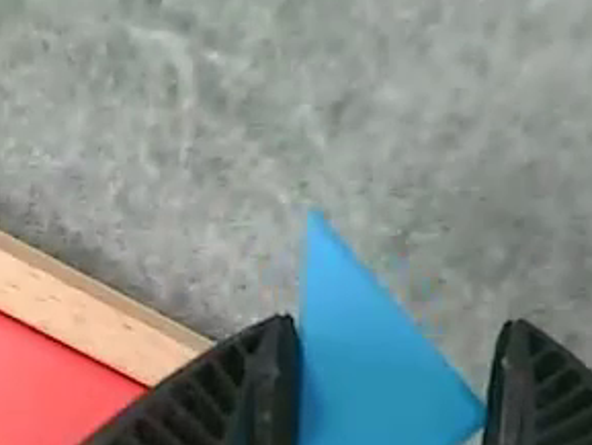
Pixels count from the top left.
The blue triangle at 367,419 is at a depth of 4.9 in.
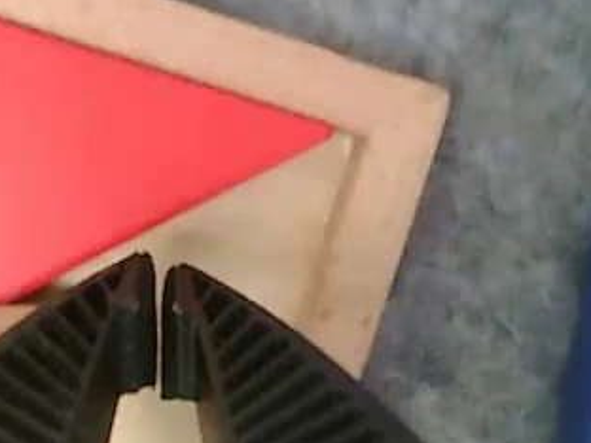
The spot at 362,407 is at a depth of 3.8 in.
